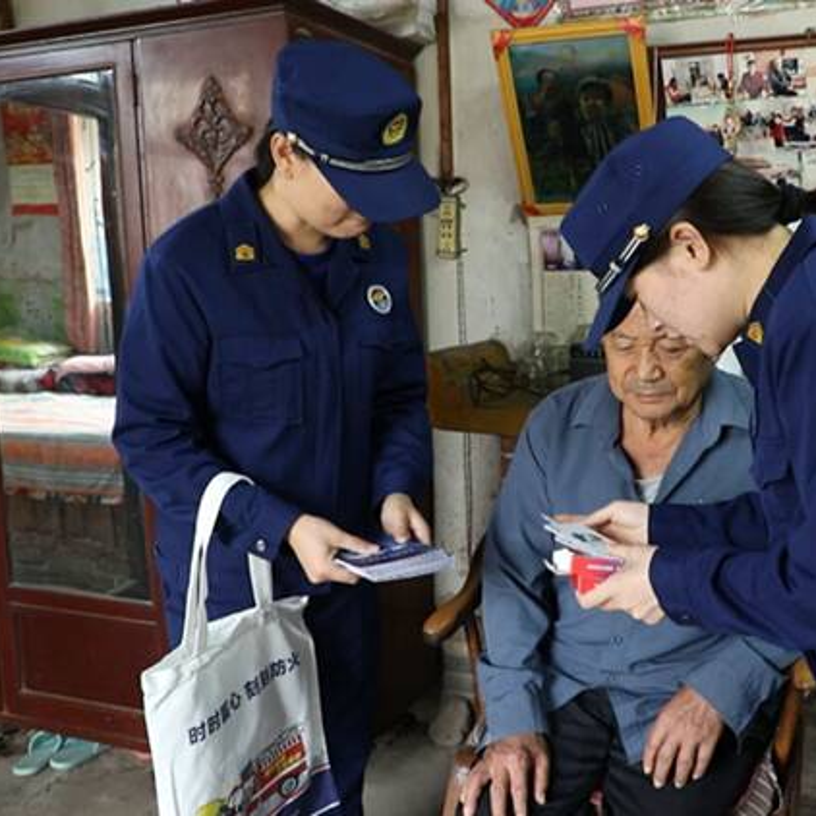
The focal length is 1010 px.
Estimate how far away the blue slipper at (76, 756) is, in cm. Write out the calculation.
Edge pixels: (52, 769), (101, 744)
Physical span parallel to the image plane: about 16.1 cm
Span in pixels = sqrt((101 - 52)^2 + (769 - 744)^2) = 55 px
Depth = focal length * physical span / span in pixels = 1010 * 16.1 / 55 = 295.7 cm
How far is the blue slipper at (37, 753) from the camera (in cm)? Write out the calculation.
Edge pixels: (47, 731), (23, 776)
Physical span parallel to the image plane: about 15.0 cm
Span in pixels = sqrt((47 - 23)^2 + (776 - 731)^2) = 51 px
Depth = focal length * physical span / span in pixels = 1010 * 15.0 / 51 = 297.1 cm
